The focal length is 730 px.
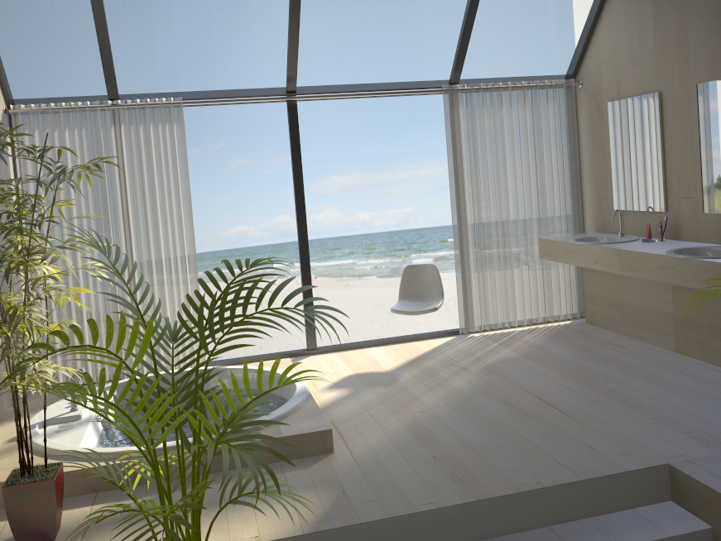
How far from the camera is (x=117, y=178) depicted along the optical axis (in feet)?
17.8

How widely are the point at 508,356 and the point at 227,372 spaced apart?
203cm

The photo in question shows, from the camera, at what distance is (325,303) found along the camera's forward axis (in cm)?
1647

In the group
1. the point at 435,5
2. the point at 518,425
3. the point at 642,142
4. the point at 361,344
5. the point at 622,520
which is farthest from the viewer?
the point at 435,5

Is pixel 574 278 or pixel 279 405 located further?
pixel 574 278

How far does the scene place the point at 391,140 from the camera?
16.1 meters

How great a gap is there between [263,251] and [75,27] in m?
5.91

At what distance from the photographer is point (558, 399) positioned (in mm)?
4381

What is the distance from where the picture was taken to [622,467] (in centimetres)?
336

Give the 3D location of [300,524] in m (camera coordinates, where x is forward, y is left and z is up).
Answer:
(3.09, 0.25, -1.04)

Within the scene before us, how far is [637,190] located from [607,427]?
2.35 meters

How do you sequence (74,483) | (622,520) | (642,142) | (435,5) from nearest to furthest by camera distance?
1. (622,520)
2. (74,483)
3. (642,142)
4. (435,5)

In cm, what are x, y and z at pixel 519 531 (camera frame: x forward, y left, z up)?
(321, -68, -111)

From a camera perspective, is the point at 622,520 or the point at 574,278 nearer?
the point at 622,520

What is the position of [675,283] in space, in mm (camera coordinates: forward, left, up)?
(4434, -1918, -78)

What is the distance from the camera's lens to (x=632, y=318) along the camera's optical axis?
18.5ft

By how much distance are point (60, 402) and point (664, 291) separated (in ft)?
13.5

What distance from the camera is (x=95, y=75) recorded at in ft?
47.8

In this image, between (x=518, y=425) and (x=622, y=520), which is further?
(x=518, y=425)

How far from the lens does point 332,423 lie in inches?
169

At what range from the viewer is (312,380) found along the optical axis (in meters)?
5.22

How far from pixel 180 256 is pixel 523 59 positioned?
12.2 meters

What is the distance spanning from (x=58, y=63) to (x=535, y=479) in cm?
1370
